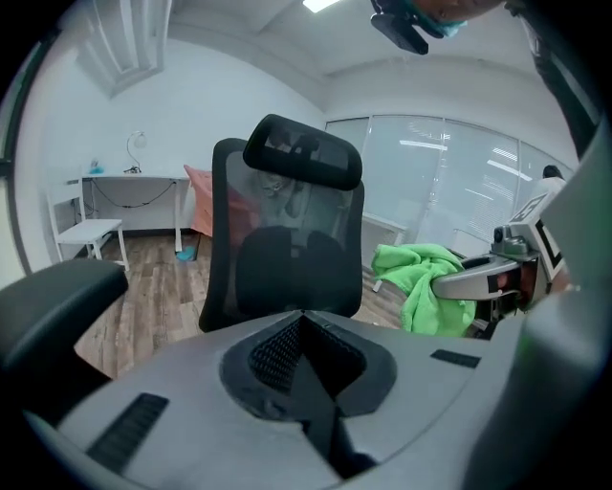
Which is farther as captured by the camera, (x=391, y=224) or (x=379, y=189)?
(x=379, y=189)

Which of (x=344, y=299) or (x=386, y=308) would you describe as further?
(x=386, y=308)

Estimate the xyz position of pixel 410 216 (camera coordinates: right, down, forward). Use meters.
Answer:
(1.417, -0.342, 1.645)

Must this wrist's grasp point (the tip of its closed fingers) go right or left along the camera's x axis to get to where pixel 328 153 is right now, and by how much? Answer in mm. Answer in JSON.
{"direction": "right", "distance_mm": 66}

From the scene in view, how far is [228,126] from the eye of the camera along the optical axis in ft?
4.882

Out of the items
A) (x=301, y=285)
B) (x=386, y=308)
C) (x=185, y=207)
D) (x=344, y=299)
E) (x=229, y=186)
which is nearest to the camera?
(x=229, y=186)

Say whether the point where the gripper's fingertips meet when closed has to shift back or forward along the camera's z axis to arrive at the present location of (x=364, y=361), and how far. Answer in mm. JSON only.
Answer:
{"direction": "back", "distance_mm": 63}

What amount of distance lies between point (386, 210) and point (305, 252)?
195.4 cm

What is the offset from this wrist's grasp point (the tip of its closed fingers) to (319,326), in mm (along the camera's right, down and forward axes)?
(1, -3, -32)

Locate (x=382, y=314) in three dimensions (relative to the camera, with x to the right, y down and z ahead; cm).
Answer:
(73.1, 66.9, 115.6)

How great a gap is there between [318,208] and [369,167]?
83.89 inches

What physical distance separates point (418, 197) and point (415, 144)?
775 mm

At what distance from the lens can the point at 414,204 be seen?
5.230ft

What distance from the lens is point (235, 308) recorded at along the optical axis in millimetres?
301

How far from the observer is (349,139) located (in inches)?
85.49

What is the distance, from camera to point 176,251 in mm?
1183

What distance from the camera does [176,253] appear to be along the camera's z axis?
1.201 meters

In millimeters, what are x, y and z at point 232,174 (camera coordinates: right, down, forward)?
(-181, -173, 325)

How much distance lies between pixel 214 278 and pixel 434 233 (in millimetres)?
2177

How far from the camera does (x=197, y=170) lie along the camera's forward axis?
1.138m

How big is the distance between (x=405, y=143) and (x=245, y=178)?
2345mm

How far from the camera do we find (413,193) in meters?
1.588

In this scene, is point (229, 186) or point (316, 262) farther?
point (316, 262)

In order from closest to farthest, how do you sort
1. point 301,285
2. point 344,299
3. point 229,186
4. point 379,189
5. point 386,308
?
1. point 229,186
2. point 301,285
3. point 344,299
4. point 386,308
5. point 379,189

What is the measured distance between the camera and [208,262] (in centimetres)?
123.7

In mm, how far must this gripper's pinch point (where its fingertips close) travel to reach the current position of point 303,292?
284

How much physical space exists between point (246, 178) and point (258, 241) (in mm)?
168
